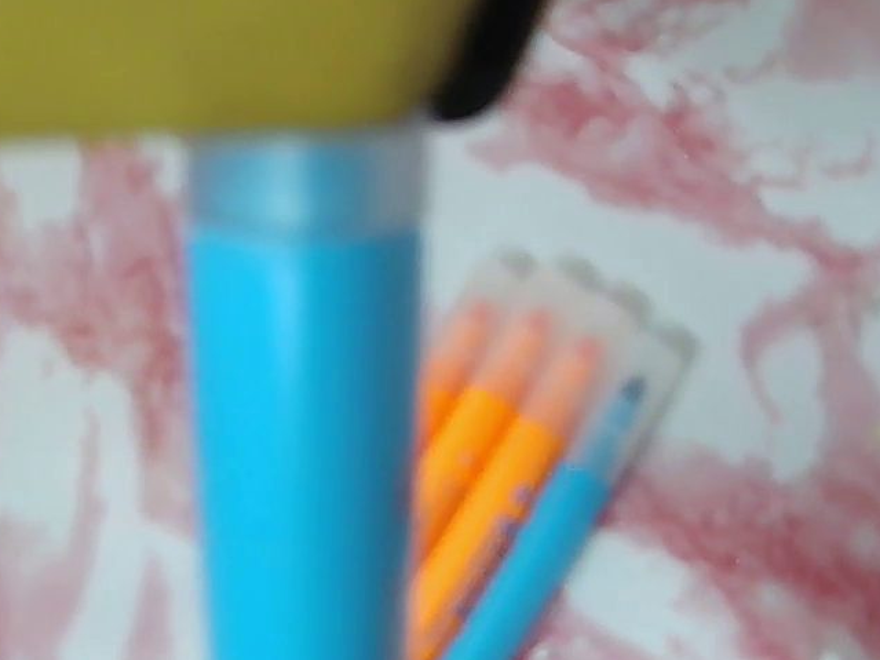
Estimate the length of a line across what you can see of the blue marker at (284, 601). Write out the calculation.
Real span ≈ 1.2 cm
Edges: (208, 601), (402, 601)
Apparent span = 402 - 208 = 194 px
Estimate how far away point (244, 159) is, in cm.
4.6
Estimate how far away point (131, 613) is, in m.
0.263
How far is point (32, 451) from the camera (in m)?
0.305
